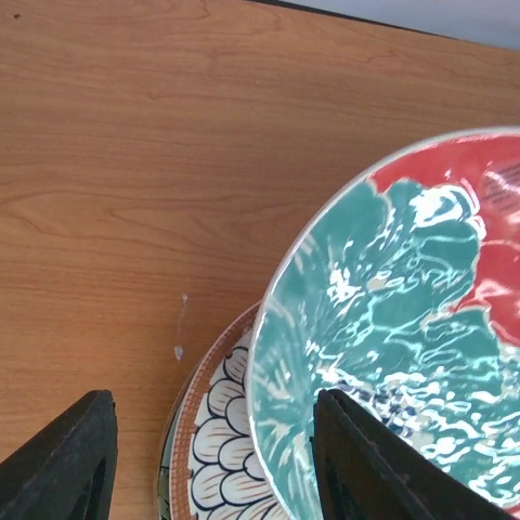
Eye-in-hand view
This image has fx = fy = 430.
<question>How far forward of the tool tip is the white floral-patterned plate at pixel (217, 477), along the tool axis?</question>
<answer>about 8.4 centimetres</answer>
